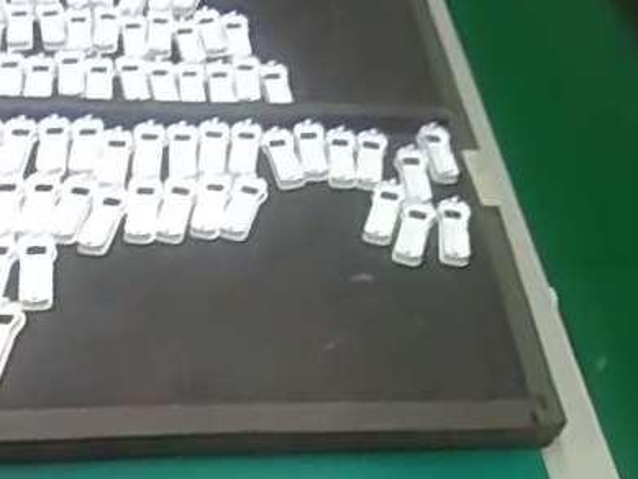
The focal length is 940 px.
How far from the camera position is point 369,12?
791mm

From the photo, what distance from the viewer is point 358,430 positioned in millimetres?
511

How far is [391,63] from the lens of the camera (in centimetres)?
74.4

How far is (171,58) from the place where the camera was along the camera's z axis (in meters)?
0.749

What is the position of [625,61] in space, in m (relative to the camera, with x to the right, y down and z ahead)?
(0.391, -0.227, 1.183)

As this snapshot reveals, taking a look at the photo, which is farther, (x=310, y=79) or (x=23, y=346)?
(x=310, y=79)

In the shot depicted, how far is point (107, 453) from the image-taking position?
50.5 cm

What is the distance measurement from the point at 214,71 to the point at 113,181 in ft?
0.487

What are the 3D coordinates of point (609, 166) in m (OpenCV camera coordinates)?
(0.385, -0.097, 1.232)

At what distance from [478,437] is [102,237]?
267 mm

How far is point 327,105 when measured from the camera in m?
0.708

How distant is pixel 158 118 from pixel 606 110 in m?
0.728

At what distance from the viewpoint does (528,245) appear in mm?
638

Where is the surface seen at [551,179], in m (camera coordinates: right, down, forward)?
(0.315, -0.081, 1.258)

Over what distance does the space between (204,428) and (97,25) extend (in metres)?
0.397

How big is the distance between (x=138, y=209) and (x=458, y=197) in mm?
220

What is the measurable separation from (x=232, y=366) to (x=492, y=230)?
20.8 cm

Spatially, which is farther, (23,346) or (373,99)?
(373,99)

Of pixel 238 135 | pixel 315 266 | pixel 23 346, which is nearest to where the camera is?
pixel 23 346

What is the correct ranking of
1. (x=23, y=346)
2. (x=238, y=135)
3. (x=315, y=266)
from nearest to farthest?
(x=23, y=346), (x=315, y=266), (x=238, y=135)

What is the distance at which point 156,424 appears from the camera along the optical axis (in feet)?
1.652

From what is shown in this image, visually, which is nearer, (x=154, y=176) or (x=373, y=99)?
(x=154, y=176)

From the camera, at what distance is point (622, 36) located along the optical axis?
1171 millimetres
